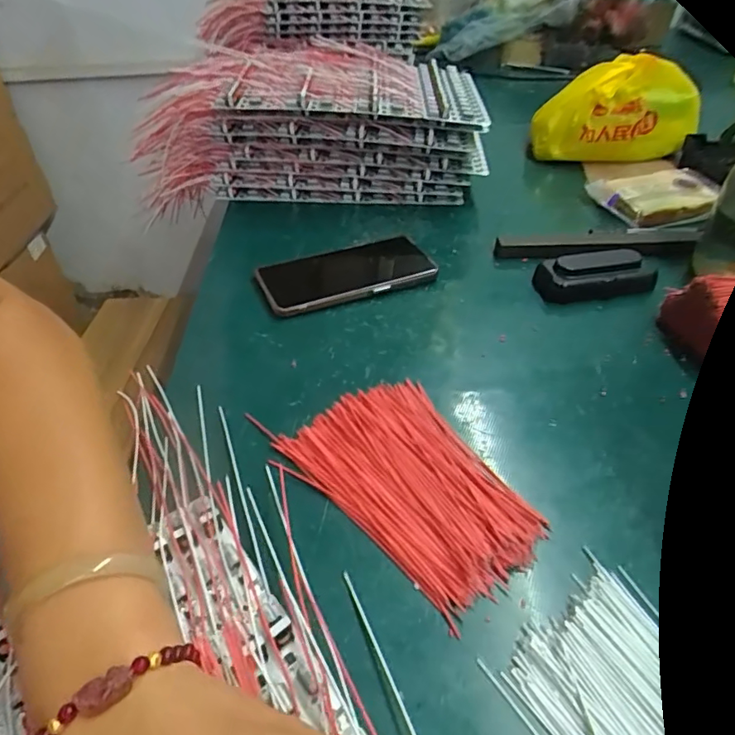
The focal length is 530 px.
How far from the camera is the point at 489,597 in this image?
0.930 feet

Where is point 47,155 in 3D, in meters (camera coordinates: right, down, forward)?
(-0.791, -0.525, 1.311)

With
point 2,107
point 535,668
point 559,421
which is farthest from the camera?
point 2,107

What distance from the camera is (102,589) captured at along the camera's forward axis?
212mm

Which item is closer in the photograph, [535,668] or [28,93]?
[535,668]

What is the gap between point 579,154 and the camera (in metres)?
0.673

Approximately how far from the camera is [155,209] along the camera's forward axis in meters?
0.710

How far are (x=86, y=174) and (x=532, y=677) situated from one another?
1.457 metres

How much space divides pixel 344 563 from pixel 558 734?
0.127 meters

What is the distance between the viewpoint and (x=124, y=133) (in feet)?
3.911

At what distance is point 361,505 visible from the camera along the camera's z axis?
1.043 ft

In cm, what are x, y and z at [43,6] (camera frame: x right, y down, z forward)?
(-68.4, -76.3, 111.9)

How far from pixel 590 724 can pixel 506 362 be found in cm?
25.2

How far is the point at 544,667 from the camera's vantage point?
0.836 ft

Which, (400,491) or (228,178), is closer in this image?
(400,491)

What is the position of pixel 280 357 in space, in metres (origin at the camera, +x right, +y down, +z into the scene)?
(-0.070, -0.008, 0.422)

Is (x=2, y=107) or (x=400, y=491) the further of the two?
(x=2, y=107)

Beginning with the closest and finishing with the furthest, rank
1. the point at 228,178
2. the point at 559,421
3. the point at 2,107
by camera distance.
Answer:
the point at 559,421 → the point at 228,178 → the point at 2,107

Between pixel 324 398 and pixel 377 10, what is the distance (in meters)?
0.849

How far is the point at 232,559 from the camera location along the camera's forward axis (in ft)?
0.940

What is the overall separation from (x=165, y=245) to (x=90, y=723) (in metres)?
1.395

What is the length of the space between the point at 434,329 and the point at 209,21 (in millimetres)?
882

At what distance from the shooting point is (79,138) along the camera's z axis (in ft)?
4.117
